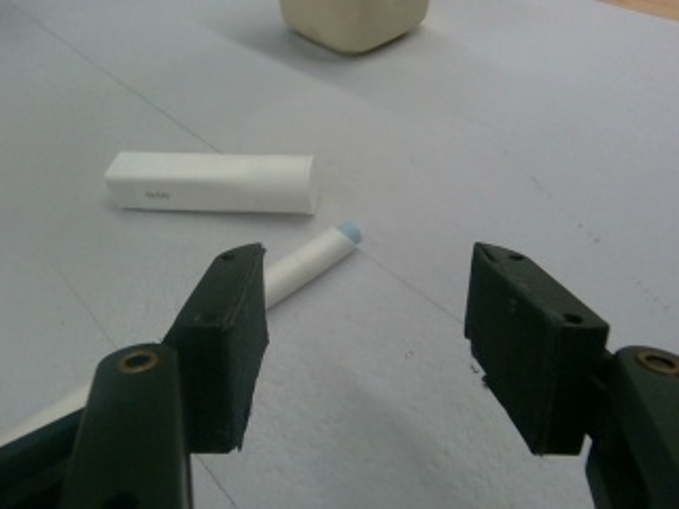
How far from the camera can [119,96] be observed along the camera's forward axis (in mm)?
267

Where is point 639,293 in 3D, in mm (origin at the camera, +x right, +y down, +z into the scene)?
(111, 14, 172)

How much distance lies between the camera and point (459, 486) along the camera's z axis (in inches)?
5.12

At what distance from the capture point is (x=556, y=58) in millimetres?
286

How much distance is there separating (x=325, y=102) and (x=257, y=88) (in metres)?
0.04

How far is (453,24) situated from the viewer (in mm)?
319

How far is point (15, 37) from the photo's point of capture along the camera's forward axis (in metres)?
0.33

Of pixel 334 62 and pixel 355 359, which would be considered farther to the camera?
pixel 334 62

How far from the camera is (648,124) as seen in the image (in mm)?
241

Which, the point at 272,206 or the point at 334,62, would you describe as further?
the point at 334,62

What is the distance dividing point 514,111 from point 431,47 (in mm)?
82

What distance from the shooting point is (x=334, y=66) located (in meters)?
0.28

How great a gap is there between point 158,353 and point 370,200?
14.9 centimetres

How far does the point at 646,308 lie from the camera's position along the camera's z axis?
168 mm

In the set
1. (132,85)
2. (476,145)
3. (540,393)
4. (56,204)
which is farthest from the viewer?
(132,85)

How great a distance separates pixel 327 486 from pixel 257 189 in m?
0.11

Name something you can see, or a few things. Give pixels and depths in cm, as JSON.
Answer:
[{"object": "white block", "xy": [209, 185], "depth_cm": 18.8}]

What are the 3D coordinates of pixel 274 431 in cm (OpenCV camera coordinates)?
(-2.0, 5.4, 14.0)
